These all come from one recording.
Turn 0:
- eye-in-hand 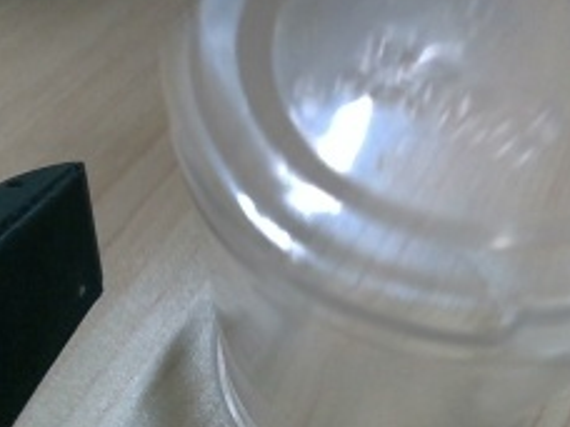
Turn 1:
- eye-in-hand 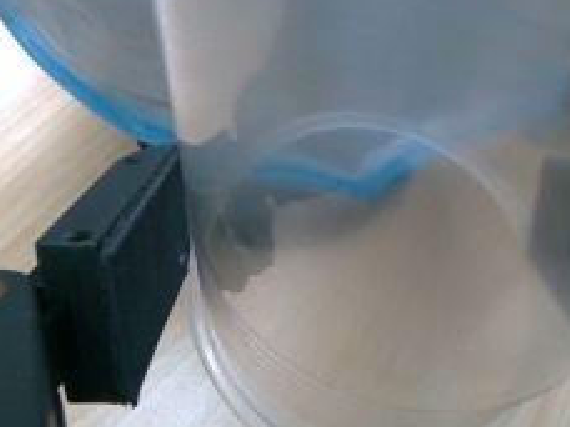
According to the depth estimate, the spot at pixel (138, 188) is 0.09 metres from the camera.
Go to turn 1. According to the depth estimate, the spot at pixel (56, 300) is 0.07 metres from the camera.
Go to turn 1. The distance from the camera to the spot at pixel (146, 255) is 0.08 metres.
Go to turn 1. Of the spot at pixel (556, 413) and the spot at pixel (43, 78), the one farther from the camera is the spot at pixel (43, 78).
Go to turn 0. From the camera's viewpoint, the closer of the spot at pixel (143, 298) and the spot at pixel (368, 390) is the spot at pixel (368, 390).
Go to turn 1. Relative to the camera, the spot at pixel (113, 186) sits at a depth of 0.09 metres.
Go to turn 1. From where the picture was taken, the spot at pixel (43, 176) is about 0.36 metres away.
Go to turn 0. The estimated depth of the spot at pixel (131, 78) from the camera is 0.16 metres.
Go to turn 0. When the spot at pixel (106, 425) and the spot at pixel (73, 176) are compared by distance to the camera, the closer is the spot at pixel (73, 176).
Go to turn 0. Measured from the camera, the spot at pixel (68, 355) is 0.13 metres away.
